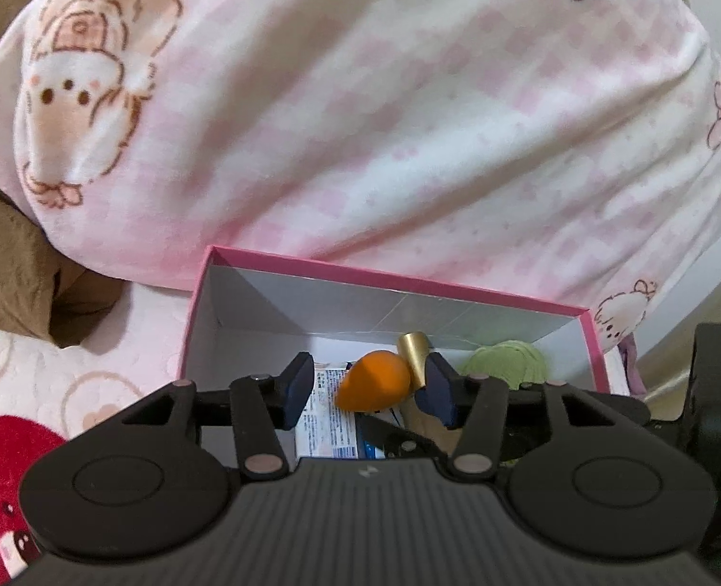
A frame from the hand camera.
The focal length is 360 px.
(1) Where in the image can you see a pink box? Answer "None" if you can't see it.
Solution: (372, 277)
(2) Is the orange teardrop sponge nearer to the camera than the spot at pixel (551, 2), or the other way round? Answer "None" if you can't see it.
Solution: the spot at pixel (551, 2)
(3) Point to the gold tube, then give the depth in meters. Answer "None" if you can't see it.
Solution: (413, 353), 0.259 meters
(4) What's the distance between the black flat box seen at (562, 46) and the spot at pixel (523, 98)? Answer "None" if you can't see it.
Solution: None
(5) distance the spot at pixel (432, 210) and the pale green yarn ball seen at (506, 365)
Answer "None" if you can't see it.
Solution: 0.131 meters
